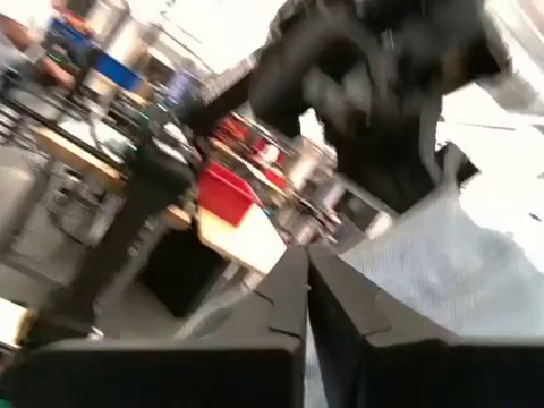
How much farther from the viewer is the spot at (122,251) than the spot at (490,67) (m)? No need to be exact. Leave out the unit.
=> 0.28
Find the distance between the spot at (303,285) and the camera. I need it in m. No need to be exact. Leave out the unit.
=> 0.08
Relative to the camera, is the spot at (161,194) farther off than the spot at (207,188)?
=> No
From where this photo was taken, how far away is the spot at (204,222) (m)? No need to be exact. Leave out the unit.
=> 2.03
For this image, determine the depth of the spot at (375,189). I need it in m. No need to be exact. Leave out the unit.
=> 0.22
